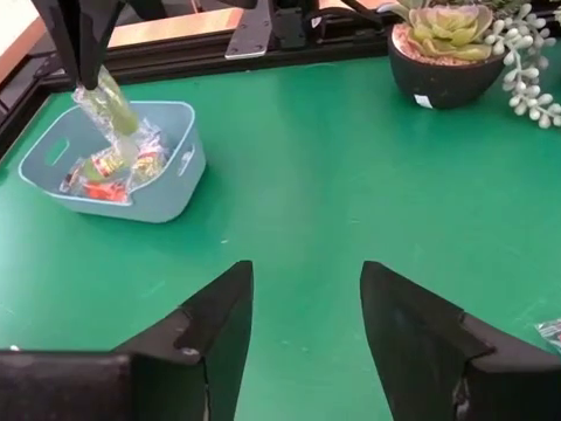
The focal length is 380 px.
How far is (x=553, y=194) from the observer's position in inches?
11.03

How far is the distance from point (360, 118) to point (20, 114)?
0.433m

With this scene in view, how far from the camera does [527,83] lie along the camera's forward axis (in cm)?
32.0

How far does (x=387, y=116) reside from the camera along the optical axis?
0.363 m

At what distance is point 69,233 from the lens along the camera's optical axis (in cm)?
34.7

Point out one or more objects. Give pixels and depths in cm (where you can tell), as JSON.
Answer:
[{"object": "clear greenish wrapped sweet", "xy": [112, 111]}, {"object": "pale teal plastic tray", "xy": [178, 176], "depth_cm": 30.4}]

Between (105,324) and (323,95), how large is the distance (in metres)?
0.298

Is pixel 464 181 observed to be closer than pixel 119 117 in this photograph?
No

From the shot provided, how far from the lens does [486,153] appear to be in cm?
31.3

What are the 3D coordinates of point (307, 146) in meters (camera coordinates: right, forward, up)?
(0.025, 0.357, 0.060)

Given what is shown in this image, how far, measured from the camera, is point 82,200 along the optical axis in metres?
0.319

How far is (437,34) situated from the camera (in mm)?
299

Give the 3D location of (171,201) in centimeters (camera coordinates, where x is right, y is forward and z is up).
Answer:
(-9.1, 31.1, 0.7)

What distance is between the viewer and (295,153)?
0.355 m

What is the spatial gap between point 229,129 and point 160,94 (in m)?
0.130

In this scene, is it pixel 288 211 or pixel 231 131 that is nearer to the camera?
pixel 288 211

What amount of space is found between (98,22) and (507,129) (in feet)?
1.039

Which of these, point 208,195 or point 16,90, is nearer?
point 208,195
